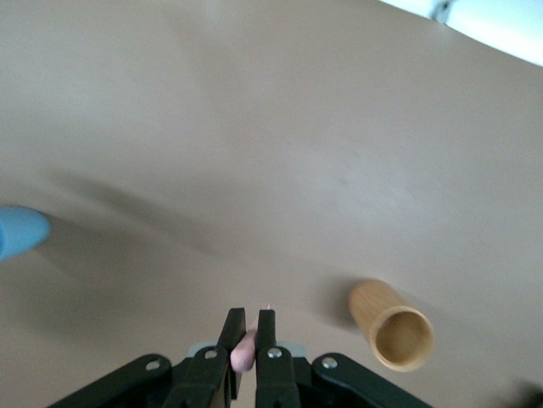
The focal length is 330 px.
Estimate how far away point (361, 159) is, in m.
0.511
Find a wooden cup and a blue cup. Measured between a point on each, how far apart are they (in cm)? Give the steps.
Wooden cup: pixel (399, 333), depth ~ 46.4 cm
Blue cup: pixel (25, 227), depth ~ 47.7 cm
Gap in the image plane ~ 56.3 cm
Depth gap = 47.7 - 46.4 = 1.3 cm
Total distance = sqrt(gap in the image plane**2 + depth gap**2) = sqrt(56.3**2 + 1.3**2) = 56.3 cm
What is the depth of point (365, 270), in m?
0.527
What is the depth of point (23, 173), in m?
0.521
